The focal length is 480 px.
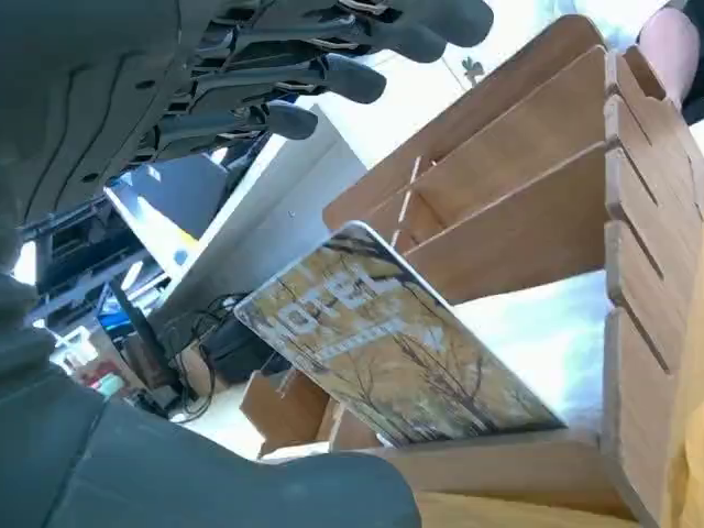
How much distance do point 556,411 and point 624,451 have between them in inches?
0.56

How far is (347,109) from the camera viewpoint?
459 millimetres

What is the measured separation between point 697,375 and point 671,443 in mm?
25

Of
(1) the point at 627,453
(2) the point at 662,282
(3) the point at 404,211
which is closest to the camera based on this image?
(1) the point at 627,453

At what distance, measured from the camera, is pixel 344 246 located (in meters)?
0.085

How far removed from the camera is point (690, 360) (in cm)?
10.5

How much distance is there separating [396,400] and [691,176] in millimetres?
129

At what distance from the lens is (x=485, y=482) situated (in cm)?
10.8

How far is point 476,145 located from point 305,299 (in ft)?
0.412

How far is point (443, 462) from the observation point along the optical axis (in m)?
0.114

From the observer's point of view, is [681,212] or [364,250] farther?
[681,212]

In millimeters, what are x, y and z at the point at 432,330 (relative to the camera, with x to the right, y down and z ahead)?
(16, 13, 90)

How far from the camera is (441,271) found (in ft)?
0.590

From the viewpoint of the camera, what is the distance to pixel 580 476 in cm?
8.7

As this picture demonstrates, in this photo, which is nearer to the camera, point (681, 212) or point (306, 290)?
point (306, 290)

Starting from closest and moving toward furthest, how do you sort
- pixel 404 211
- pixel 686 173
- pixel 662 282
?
pixel 662 282, pixel 686 173, pixel 404 211

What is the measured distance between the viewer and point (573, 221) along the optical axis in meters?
0.142

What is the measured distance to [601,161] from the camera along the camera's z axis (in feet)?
0.423

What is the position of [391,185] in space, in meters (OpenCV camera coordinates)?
(0.021, -0.042, 0.253)

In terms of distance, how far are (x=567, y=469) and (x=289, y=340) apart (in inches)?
2.61

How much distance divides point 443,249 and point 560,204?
0.046 metres

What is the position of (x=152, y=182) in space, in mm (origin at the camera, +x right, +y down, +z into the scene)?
(-313, -129, 765)
